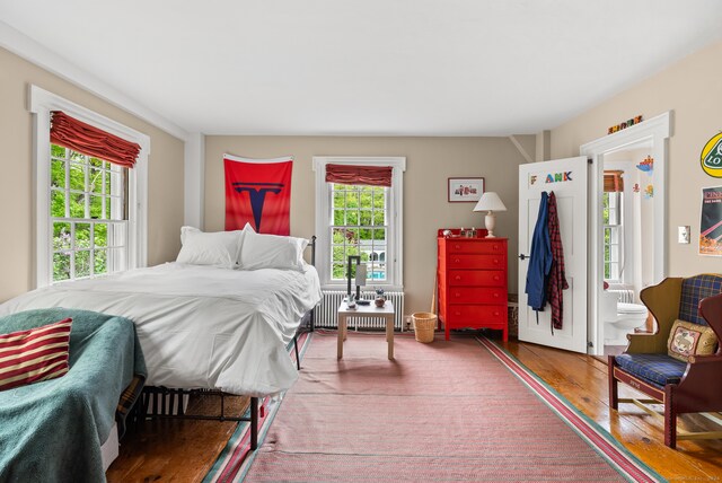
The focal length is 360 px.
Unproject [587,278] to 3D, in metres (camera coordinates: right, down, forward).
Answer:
(2.37, 0.38, 3.77)

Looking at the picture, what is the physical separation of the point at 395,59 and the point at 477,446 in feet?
8.92

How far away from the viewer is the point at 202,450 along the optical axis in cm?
211

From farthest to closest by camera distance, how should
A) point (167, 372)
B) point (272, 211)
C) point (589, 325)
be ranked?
1. point (272, 211)
2. point (589, 325)
3. point (167, 372)

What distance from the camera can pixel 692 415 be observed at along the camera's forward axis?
256 centimetres

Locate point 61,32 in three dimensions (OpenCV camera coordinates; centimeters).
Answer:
(-202, -141, 244)

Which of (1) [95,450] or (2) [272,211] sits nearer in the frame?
(1) [95,450]

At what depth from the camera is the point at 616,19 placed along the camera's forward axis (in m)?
2.26

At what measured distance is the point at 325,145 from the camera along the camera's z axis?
4.85 meters

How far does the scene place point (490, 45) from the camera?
254 centimetres

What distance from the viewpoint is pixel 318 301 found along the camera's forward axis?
4.41 metres

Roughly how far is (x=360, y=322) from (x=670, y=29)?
3.97 meters

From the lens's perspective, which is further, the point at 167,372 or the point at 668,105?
the point at 668,105

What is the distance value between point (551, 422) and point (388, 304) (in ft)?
5.95

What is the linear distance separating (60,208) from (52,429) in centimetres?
231

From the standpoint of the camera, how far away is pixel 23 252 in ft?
8.48

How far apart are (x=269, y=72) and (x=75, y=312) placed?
222cm

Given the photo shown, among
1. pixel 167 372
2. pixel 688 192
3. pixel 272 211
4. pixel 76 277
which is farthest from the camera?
pixel 272 211

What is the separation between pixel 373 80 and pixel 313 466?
9.48 ft

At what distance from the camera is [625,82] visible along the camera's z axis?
3.21m

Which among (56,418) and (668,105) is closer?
(56,418)

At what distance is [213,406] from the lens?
2.67 m

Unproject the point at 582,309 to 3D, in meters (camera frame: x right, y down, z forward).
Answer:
(2.31, 0.71, 3.76)
